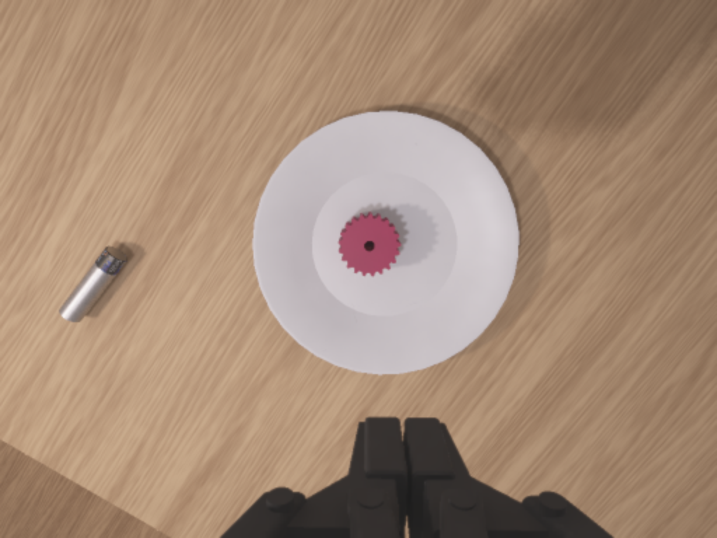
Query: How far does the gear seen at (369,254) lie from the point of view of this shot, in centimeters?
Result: 37.5 centimeters or so.
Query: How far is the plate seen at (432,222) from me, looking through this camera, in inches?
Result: 15.5 inches or so.
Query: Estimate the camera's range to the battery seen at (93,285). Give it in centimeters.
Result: About 39.0 centimeters.
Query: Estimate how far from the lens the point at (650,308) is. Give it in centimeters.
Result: Maybe 41.0 centimeters.
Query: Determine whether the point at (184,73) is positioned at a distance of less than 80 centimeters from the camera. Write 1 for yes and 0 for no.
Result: 1
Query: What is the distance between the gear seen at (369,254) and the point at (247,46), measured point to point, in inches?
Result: Close to 7.0 inches.
